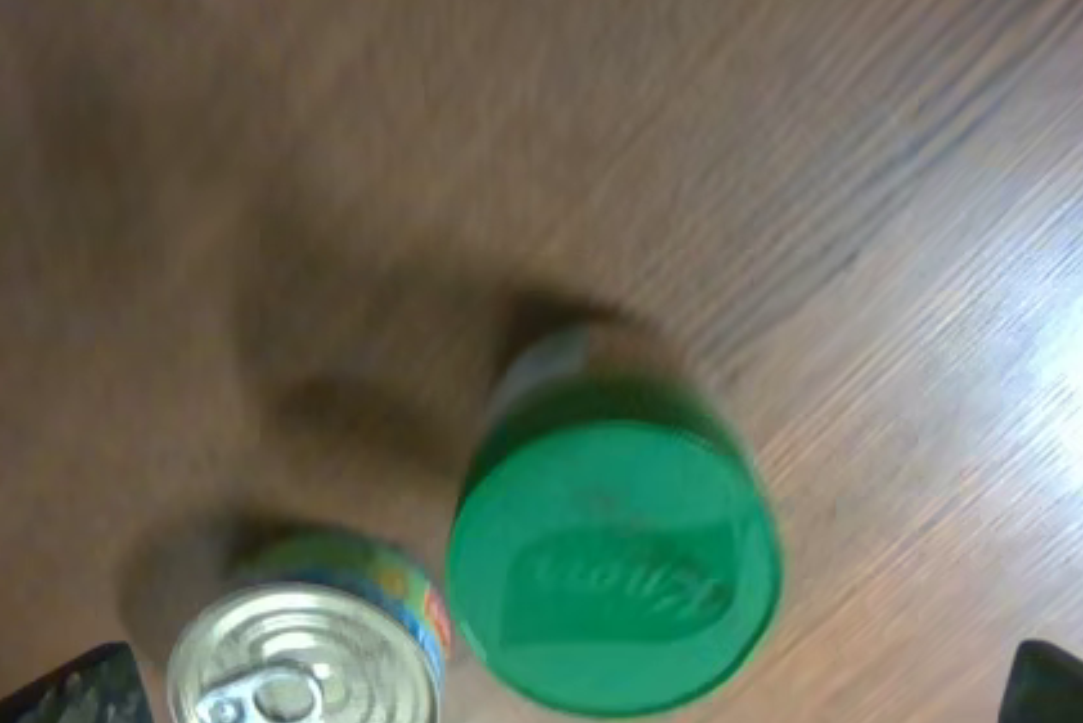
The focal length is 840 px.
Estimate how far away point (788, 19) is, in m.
0.21
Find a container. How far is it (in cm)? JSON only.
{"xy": [616, 572], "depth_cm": 16.2}
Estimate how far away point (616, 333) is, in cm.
23.3
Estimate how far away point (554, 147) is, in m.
0.22
